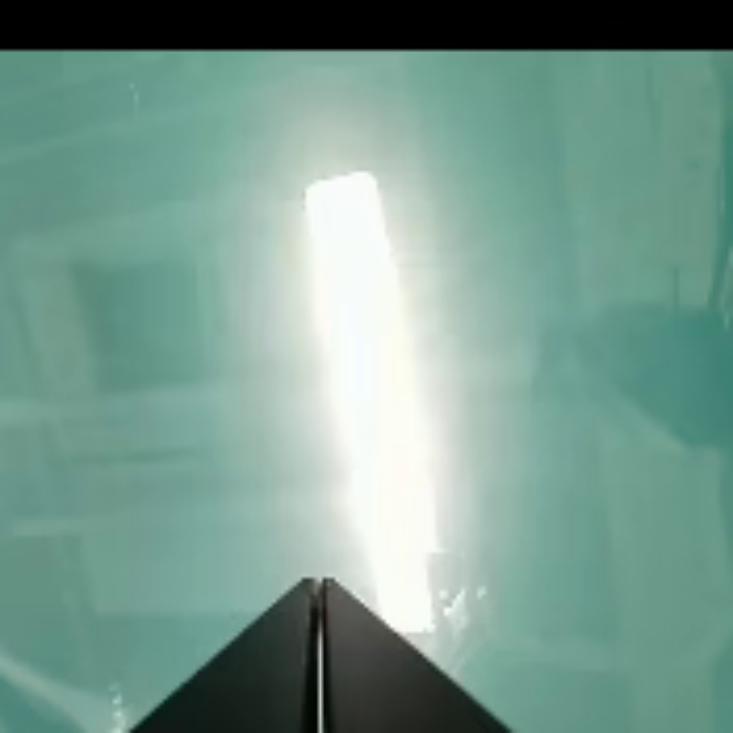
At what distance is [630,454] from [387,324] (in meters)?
0.077

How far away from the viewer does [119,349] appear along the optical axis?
0.314 metres

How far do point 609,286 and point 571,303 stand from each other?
10 mm

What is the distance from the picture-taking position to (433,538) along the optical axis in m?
0.293

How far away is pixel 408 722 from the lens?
4.27 inches

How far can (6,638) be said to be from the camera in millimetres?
353

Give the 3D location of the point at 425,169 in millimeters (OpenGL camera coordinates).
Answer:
(16, 54, -275)

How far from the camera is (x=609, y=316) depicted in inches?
10.54

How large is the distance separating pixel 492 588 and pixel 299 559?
0.062 m

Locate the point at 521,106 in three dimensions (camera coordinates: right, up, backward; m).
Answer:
(0.040, 0.068, -0.265)

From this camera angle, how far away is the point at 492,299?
0.276 m

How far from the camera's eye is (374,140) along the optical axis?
10.93 inches

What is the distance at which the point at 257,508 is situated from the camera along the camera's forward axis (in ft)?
1.016

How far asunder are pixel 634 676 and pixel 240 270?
168 millimetres

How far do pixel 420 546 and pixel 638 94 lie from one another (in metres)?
0.138

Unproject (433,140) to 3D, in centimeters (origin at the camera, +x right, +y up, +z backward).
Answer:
(1.8, 6.2, -27.3)

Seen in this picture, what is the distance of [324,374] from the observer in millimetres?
294

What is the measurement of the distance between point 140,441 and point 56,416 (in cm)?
3.4
